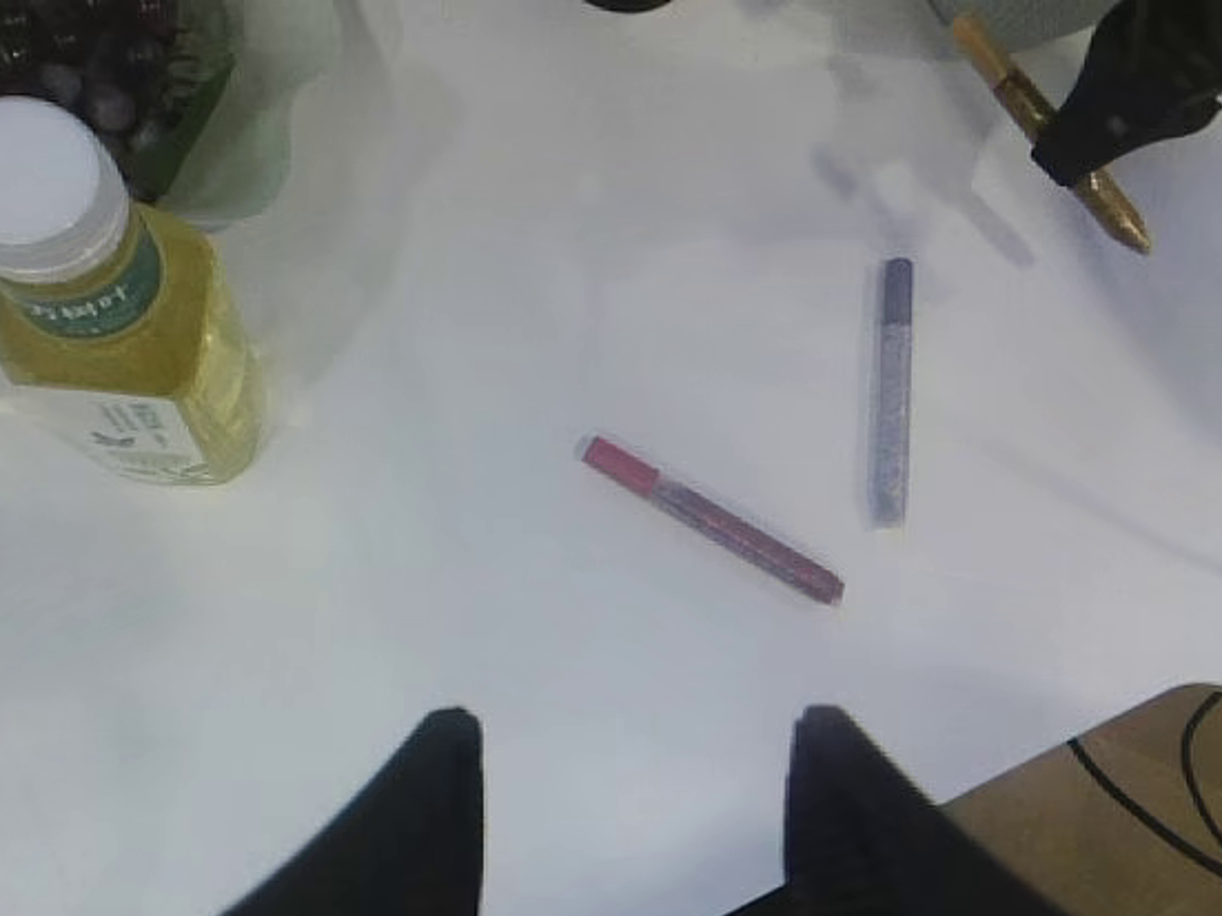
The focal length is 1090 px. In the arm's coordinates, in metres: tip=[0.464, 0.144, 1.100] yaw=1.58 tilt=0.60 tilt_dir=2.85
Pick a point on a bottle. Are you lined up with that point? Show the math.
Bottle: at (116, 331)
Going straight down, the gripper lands at: (464, 735)
Offset right in the image ≈ -0.108 m
Offset up in the image ≈ 0.112 m
Image right, in the arm's axes = (cos(yaw), sin(yaw)) = (cos(1.58), sin(1.58)) = (-0.009, 1.000)
Image up, in the arm's axes = (-sin(yaw), cos(yaw)) = (-1.000, -0.009)
Move = offset right * image right + offset up * image up = -0.108 * (-0.009, 1.000) + 0.112 * (-1.000, -0.009) = (-0.111, -0.109) m
New position = tip + move = (0.464, 0.144) + (-0.111, -0.109) = (0.353, 0.035) m
Length of the move = sqrt((-0.111)^2 + (-0.109)^2) = 0.156 m
Lined up (within 0.02 m)? 0.156 >= 0.02, so no
